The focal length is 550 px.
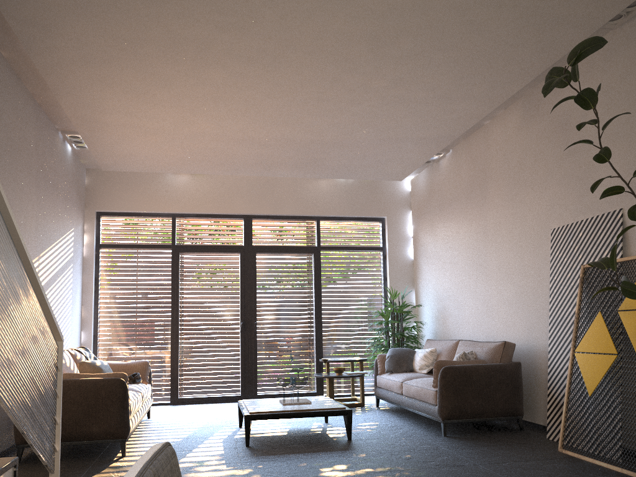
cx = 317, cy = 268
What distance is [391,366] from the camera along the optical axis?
7204mm

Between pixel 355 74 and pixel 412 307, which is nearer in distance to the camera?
pixel 355 74

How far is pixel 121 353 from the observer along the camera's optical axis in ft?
26.9

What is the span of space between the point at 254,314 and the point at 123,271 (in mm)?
2098

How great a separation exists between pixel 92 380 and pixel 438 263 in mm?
5120

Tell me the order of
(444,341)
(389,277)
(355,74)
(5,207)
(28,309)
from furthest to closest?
(389,277) > (444,341) > (355,74) > (28,309) > (5,207)

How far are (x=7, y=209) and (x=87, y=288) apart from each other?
6.17 metres

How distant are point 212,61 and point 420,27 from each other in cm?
179

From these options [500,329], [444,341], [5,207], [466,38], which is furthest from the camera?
[444,341]

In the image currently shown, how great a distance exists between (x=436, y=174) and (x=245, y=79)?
394 centimetres

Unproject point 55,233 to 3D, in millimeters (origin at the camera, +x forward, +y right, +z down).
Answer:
(6582, -3140, -425)

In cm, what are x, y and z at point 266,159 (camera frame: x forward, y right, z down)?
(758, -71, -151)

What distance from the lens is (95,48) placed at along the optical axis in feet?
14.9

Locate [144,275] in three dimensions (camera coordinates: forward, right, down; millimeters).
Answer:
(8403, -2652, 102)

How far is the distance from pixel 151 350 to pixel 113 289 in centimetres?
108

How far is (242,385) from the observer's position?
843 cm

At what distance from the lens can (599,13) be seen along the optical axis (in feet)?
13.8

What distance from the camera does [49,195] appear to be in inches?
249

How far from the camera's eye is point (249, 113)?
5.98m

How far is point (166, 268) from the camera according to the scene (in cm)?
848

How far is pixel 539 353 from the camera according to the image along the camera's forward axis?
5676 mm

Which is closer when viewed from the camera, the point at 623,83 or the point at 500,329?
the point at 623,83

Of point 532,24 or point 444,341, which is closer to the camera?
point 532,24
